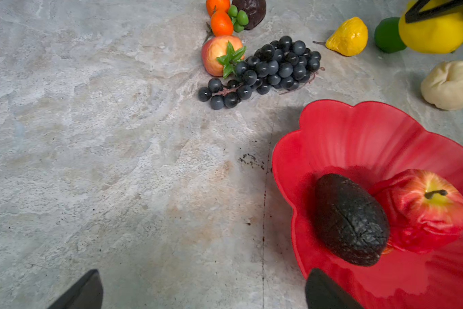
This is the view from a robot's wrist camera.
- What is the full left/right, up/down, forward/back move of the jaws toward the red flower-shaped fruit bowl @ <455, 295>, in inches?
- Right: 9.2 in, down: 4.7 in, forward: 2.6 in.
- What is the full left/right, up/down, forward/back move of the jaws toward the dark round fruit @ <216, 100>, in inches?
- Right: 0.8 in, up: 0.2 in, forward: 9.1 in.
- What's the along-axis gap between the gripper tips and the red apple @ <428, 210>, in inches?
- 3.3 in.
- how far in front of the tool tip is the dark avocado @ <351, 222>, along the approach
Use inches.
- 3.2 in.
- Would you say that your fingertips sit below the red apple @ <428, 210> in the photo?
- Yes.
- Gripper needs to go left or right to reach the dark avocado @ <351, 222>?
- Right.
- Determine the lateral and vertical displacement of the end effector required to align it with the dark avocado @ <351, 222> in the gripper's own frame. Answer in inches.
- Right: 5.0 in, down: 2.0 in.
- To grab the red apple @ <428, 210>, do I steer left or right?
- Right.
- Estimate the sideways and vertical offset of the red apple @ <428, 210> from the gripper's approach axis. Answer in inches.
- Right: 7.5 in, down: 1.6 in.
